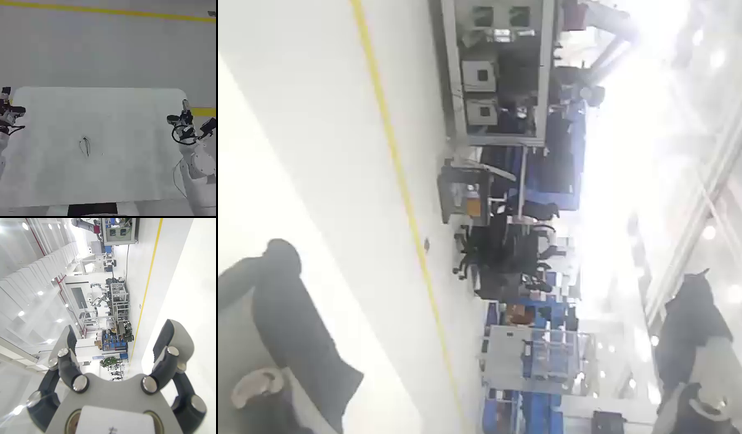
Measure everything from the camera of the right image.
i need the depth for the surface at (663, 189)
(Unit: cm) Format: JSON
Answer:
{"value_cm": 503.8}
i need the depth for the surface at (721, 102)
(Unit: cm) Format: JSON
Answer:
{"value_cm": 470.3}
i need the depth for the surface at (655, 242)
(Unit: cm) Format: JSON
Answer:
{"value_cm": 505.0}
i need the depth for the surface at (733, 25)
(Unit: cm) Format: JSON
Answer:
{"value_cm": 475.0}
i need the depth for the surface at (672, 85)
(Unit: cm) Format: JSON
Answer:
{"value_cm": 500.2}
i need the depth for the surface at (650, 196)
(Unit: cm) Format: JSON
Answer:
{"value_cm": 511.4}
